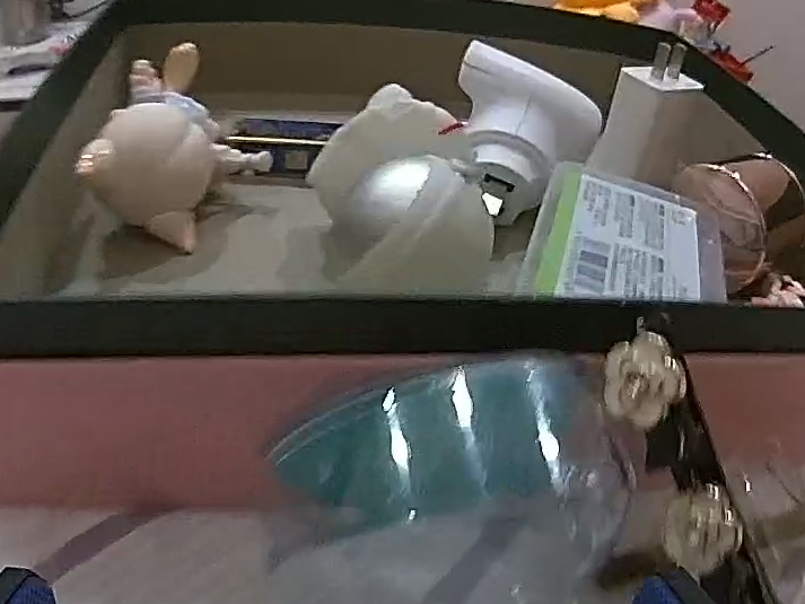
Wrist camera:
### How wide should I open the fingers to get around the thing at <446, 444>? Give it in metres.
0.026 m

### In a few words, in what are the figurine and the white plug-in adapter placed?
An open, dark-rimmed box

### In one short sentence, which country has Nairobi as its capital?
Nairobi is the capital of Kenya.

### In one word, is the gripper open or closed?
Open

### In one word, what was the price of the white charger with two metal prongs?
Unknown

